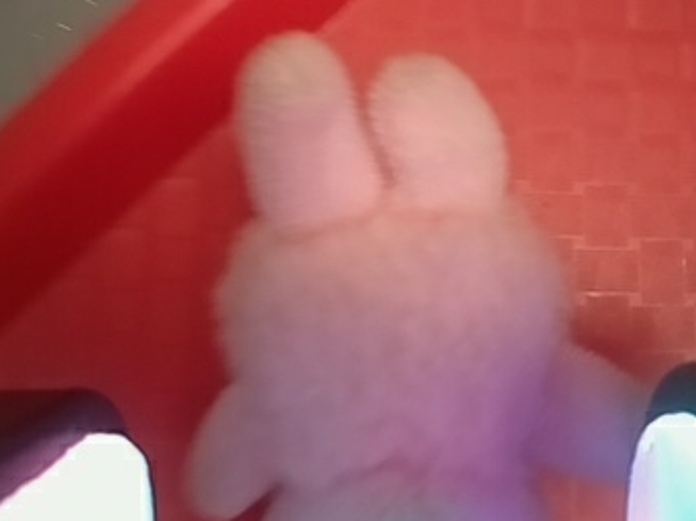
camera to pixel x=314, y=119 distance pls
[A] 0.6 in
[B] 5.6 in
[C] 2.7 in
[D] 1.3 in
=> C
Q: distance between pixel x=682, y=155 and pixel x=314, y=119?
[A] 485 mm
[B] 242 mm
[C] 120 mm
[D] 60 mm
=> D
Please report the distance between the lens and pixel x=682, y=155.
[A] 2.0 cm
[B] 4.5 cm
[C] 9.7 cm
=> C
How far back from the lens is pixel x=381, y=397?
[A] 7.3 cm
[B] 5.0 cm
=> A
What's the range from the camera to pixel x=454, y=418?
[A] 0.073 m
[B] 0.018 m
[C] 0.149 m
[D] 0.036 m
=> A
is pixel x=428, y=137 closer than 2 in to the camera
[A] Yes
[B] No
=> B
